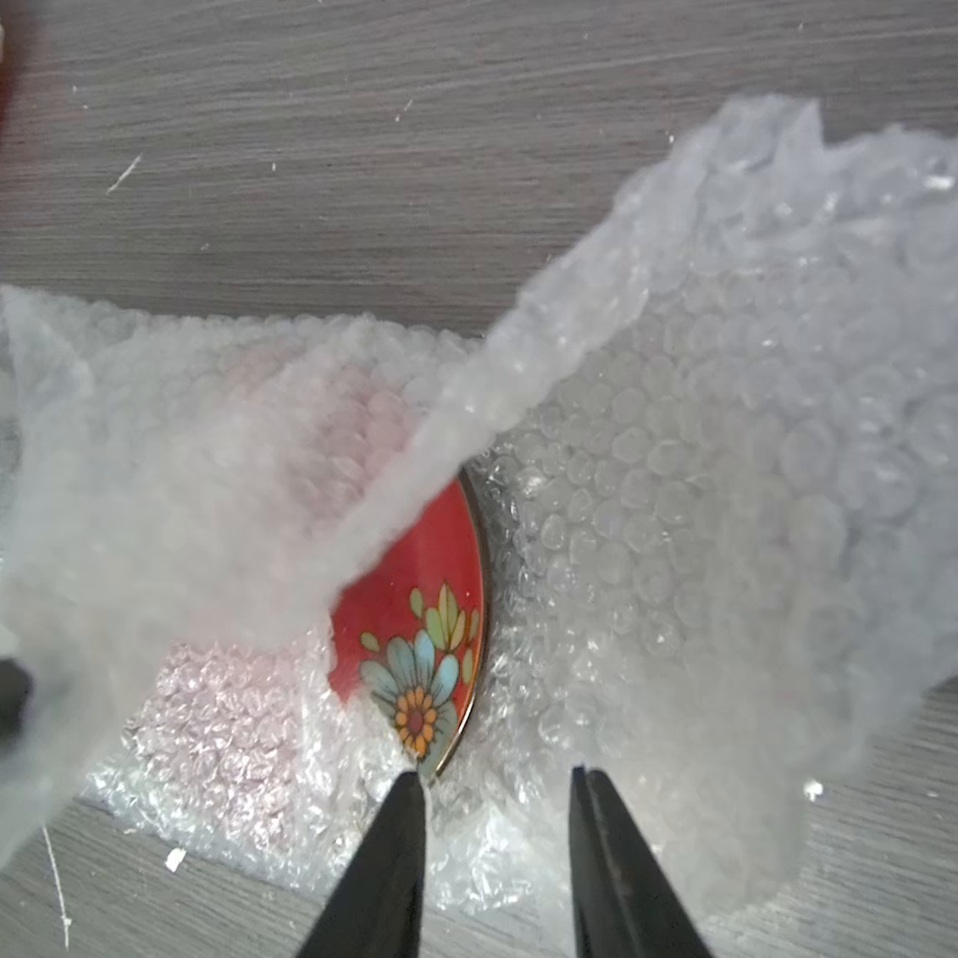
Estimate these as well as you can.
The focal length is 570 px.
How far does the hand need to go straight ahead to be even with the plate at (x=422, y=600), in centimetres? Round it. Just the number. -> 6
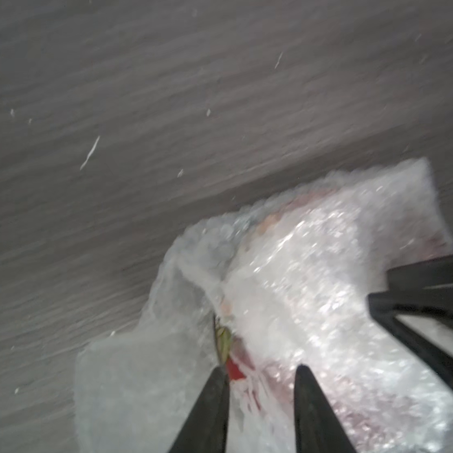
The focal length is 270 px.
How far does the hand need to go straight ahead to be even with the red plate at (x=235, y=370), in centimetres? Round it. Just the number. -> 4
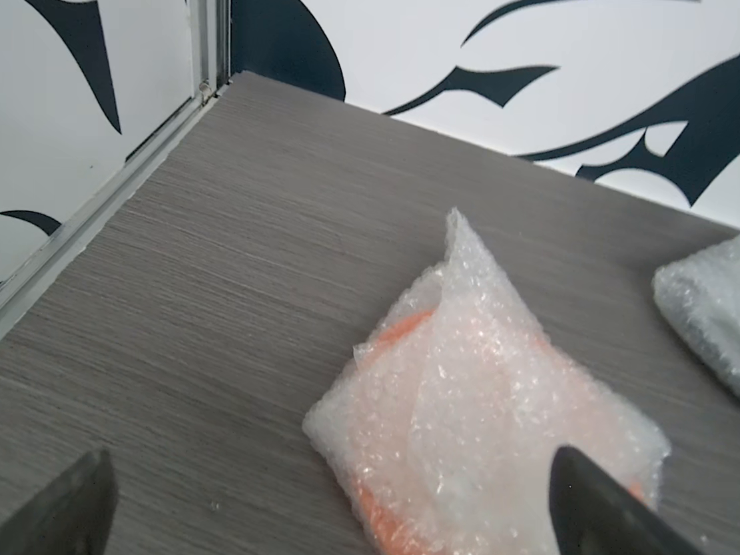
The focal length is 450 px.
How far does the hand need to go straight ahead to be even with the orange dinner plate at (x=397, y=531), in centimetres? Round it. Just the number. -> 5
